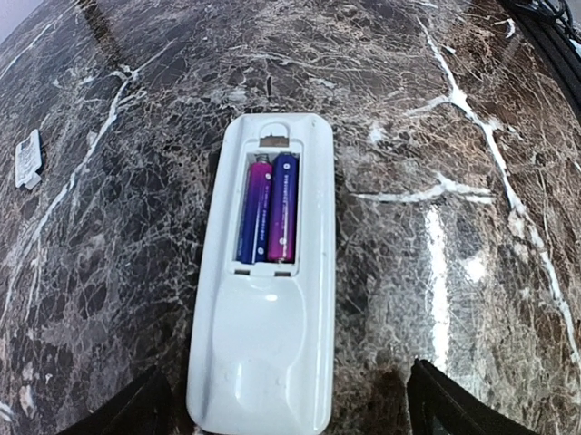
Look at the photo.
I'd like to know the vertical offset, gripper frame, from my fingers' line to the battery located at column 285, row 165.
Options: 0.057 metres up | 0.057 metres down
0.057 metres up
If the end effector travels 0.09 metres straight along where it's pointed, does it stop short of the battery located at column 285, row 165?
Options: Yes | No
No
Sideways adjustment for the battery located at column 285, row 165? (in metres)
0.002 metres to the left
